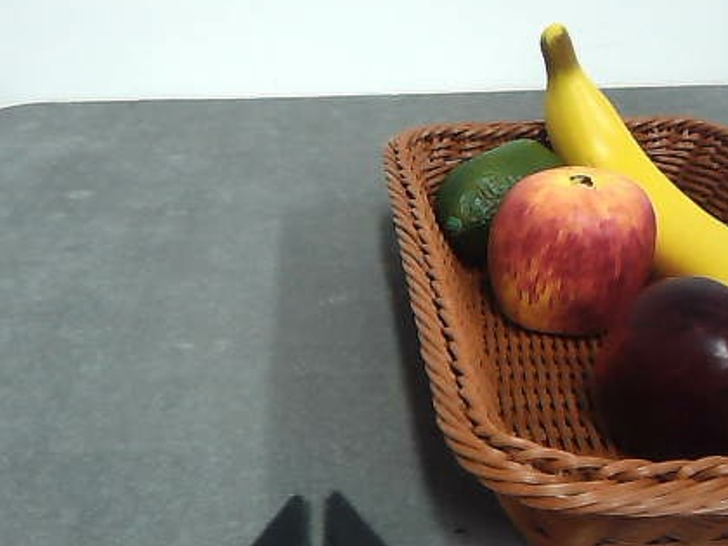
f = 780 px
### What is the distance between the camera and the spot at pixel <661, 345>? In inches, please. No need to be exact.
In camera coordinates, the spot at pixel <661, 345> has a depth of 10 in.

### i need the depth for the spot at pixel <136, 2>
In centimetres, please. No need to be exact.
The spot at pixel <136, 2> sits 66 cm from the camera.

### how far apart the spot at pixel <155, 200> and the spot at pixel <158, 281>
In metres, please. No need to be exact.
The real-world distance between the spot at pixel <155, 200> and the spot at pixel <158, 281> is approximately 0.11 m.

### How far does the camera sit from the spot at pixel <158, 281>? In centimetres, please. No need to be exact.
The spot at pixel <158, 281> appears at a camera distance of 42 cm.

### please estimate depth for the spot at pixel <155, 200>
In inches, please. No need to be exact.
Along the camera's viewing axis, the spot at pixel <155, 200> is 20 in out.

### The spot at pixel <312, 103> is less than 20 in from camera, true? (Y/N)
N

